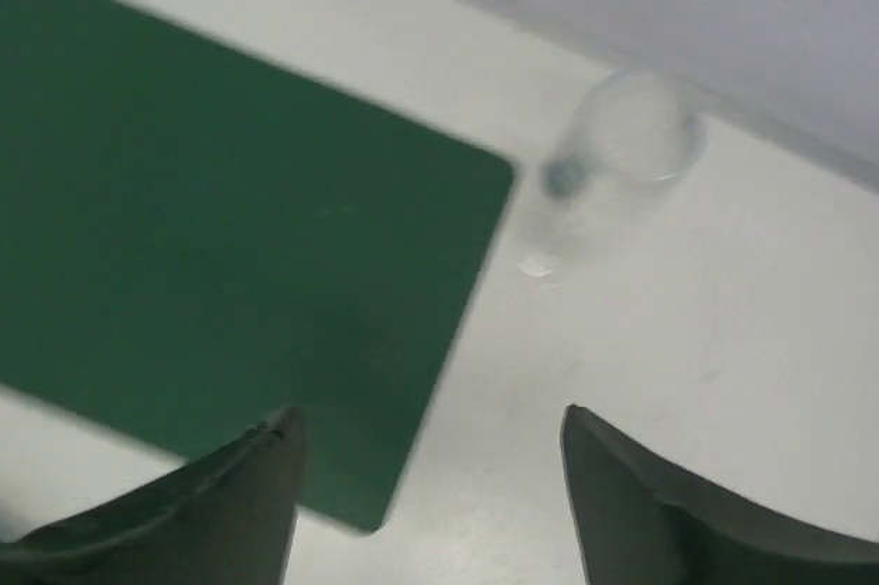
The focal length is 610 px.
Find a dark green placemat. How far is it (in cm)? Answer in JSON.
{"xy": [153, 229], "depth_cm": 43.6}
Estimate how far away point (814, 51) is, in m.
0.429
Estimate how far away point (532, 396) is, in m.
0.436
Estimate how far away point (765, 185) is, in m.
0.480
